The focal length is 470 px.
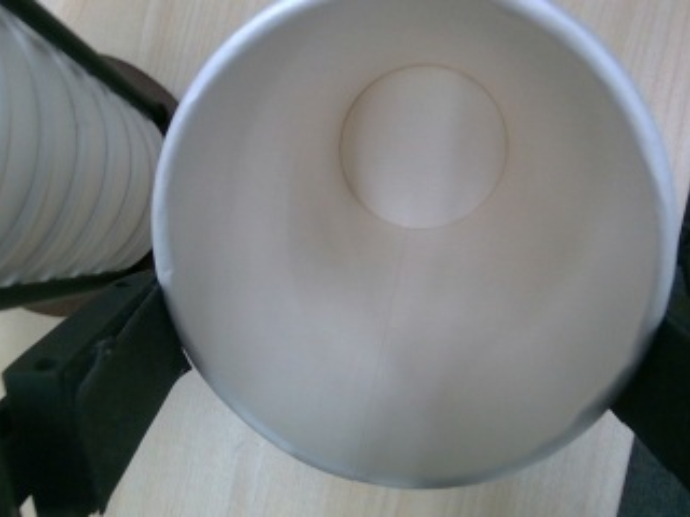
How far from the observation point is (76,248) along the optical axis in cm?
13.4

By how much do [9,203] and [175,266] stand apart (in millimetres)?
53

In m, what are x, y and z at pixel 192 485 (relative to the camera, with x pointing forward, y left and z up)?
(0.188, 0.062, -0.093)

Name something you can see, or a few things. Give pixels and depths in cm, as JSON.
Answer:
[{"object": "single white paper cup", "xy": [408, 235], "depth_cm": 13.5}]

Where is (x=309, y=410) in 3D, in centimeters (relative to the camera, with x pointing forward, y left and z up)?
(8.9, 0.7, -2.9)

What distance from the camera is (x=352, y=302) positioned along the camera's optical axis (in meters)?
0.108

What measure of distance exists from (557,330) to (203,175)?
6.9 cm

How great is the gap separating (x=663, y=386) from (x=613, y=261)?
0.064ft

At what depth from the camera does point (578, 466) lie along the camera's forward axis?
17.8 centimetres

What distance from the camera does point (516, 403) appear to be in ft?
0.273

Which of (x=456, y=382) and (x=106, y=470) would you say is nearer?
(x=106, y=470)

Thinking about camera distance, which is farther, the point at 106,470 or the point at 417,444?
the point at 417,444

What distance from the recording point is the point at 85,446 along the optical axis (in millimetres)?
61

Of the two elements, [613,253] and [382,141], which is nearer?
[613,253]

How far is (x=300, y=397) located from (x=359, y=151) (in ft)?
0.237

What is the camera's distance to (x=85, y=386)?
2.39 inches

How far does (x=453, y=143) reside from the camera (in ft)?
0.417

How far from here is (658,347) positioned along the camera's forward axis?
0.067m
